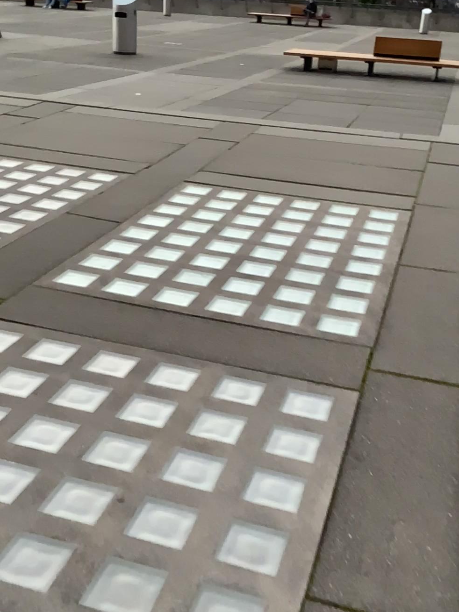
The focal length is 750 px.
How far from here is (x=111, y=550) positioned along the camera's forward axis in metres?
2.03

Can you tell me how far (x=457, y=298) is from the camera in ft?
12.6

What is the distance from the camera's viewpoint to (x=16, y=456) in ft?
7.89

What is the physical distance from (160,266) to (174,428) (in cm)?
151

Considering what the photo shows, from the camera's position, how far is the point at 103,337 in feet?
10.6

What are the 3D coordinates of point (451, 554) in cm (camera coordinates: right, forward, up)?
(62, 211, -70)

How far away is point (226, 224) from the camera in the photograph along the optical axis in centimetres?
466

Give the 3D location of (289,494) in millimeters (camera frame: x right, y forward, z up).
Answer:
(188, 2326, -589)

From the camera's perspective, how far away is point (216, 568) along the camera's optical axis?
2.00 m

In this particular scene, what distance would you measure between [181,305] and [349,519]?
160 centimetres

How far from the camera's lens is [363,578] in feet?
6.53

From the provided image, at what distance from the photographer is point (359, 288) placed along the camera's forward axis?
3905 millimetres

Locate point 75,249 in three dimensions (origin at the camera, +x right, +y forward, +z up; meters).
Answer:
(-0.86, 4.16, 0.32)

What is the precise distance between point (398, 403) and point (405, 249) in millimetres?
1767

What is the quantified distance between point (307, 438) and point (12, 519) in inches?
40.5

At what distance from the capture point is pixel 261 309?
358 centimetres
